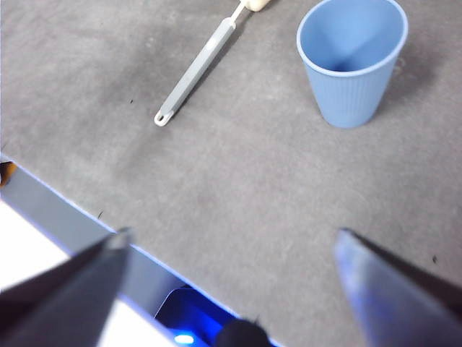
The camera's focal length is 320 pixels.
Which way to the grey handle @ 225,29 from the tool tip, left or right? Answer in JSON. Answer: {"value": "left"}
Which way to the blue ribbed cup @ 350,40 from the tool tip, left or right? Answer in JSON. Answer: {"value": "right"}
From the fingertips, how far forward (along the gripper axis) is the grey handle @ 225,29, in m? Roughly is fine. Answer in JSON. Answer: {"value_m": 0.34}
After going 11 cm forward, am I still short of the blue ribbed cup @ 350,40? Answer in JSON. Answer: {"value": true}
